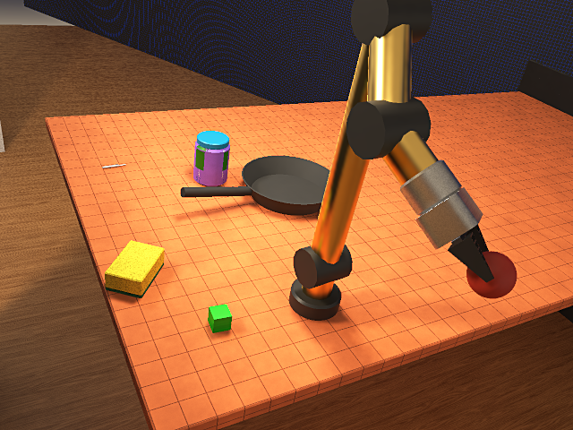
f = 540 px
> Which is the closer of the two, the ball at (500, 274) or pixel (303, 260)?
the ball at (500, 274)
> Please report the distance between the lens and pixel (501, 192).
150 cm
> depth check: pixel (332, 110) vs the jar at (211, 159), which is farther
pixel (332, 110)
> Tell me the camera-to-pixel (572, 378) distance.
203 cm
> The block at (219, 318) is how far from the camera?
88 cm
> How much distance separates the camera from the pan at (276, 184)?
134 cm
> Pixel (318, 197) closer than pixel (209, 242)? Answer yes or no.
no
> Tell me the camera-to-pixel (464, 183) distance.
151 cm
